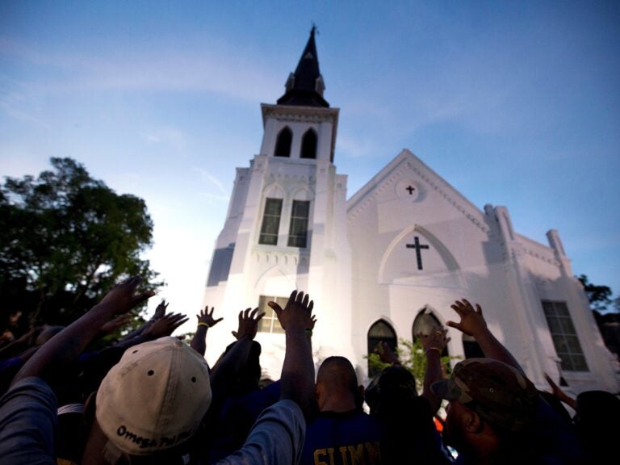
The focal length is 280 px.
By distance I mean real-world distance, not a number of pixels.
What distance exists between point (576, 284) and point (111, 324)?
16242mm

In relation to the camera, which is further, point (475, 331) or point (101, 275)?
point (101, 275)

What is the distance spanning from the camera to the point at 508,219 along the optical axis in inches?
516

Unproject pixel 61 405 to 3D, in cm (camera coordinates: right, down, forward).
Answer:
(-143, 100, 160)

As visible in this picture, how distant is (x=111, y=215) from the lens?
16766mm

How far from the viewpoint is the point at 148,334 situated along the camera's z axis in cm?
234

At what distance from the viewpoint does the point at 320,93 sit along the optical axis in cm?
1873

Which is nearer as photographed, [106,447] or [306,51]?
[106,447]

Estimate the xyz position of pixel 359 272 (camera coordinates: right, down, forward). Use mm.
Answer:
(2134, 1718, 11930)

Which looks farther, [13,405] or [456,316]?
[456,316]

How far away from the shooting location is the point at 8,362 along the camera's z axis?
1905mm

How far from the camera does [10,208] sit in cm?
1330

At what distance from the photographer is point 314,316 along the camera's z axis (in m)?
1.95

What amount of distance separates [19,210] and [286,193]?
1306 cm

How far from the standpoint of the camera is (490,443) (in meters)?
1.27

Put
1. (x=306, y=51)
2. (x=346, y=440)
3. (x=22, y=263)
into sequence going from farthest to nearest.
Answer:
(x=306, y=51), (x=22, y=263), (x=346, y=440)

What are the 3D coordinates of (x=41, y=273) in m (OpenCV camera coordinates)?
(-13.09, 1.99, 13.54)

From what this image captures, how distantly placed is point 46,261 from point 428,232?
1896cm

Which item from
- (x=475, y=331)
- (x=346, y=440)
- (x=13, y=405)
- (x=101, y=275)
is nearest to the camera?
(x=13, y=405)

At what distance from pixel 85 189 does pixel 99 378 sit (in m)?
19.2

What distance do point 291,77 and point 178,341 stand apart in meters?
21.9

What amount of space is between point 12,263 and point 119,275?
4527mm

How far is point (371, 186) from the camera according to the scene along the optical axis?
46.4ft
